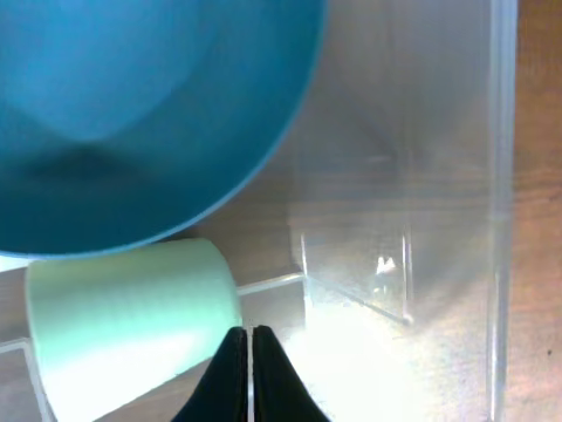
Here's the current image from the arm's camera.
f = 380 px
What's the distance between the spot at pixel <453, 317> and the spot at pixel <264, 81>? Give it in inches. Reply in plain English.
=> It comes to 10 inches.
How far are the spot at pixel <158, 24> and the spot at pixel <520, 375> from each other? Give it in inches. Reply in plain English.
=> About 16 inches.
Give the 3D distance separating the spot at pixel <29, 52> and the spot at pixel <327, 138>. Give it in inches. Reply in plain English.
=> The distance is about 7 inches.
